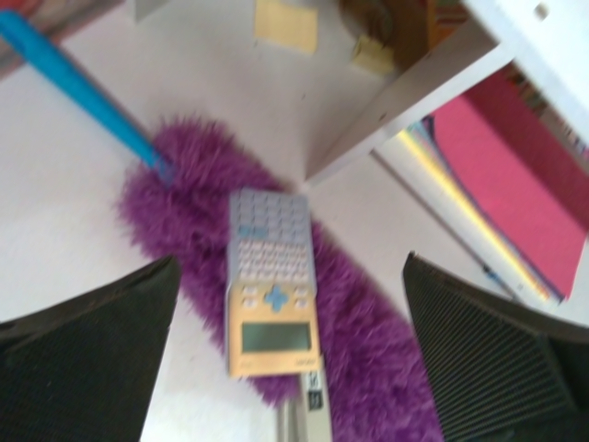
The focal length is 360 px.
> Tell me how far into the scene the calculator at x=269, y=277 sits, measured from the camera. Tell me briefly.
The depth is 12.0 in.
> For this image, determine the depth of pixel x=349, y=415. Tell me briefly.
Close to 12.0 in.
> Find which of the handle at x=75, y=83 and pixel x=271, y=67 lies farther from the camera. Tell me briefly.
The farther one is pixel x=271, y=67.
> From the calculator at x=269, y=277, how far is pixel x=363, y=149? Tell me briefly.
The distance is about 5.2 in.
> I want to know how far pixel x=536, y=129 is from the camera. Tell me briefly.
I'd estimate 14.1 in.
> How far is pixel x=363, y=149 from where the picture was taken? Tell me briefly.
I'd say 12.0 in.
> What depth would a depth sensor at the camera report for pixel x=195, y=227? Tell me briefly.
I'd say 11.0 in.
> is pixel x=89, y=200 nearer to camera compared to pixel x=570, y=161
yes
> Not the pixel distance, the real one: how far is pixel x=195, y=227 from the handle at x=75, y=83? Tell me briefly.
Straight line: 6.5 in.
